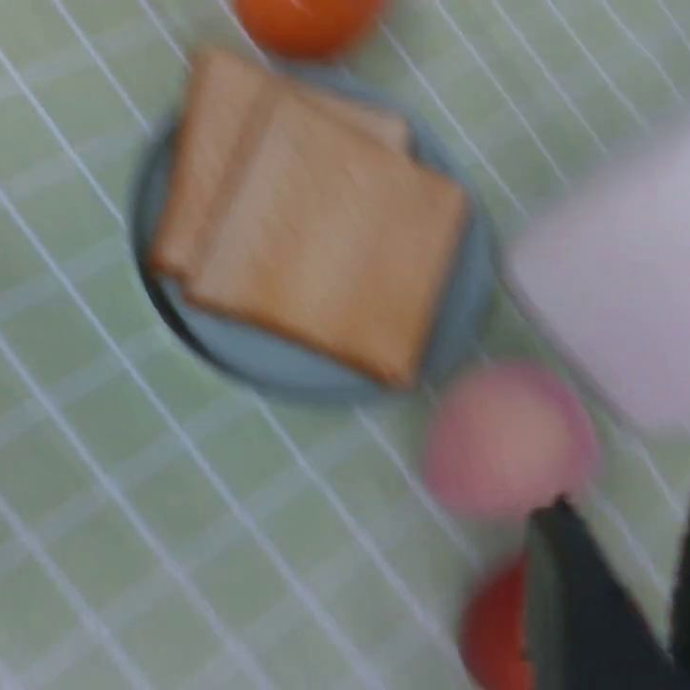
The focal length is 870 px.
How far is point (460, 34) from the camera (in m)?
0.531
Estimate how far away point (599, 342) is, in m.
0.408
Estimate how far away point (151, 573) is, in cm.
38.6
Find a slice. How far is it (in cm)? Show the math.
Pixel: (327, 260)
Edges: (234, 194), (440, 288)
Size in the image = sqrt((440 - 234)**2 + (288 - 194)**2) = 226 px
Actual size ~ 11.1 cm
Distance from the camera = focal length * actual size / size in the image = 870 * 11.1 / 226 = 42.7 cm
